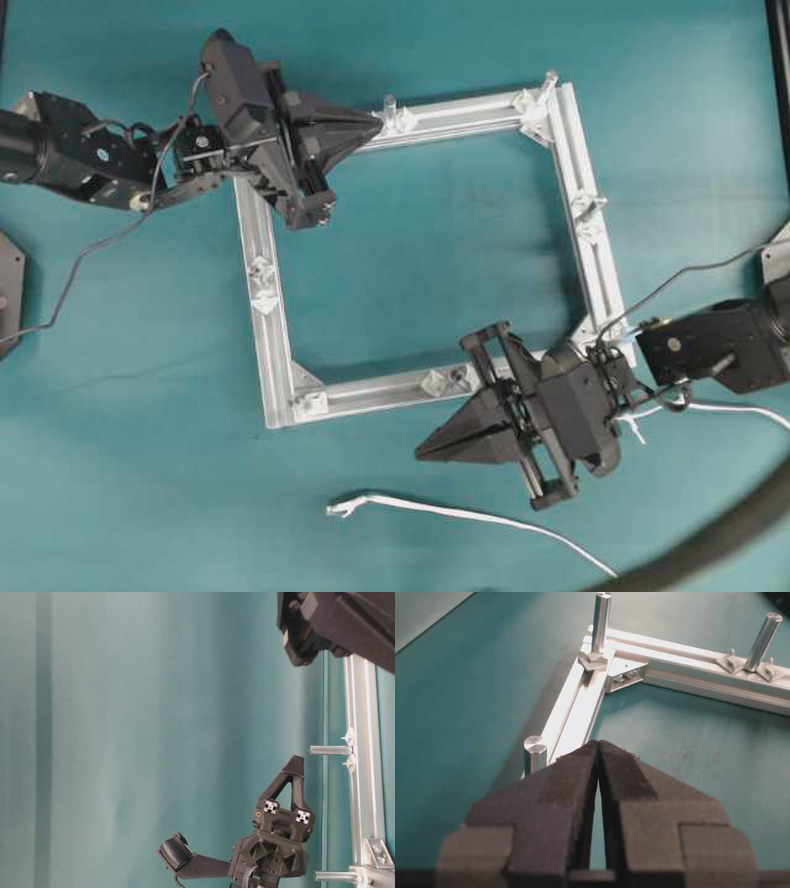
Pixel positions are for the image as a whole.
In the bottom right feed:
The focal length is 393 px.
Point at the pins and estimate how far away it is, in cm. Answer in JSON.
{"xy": [534, 753], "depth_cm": 19.3}
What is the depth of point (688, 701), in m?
0.355
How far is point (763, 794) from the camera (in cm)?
29.2
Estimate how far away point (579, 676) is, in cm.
32.5
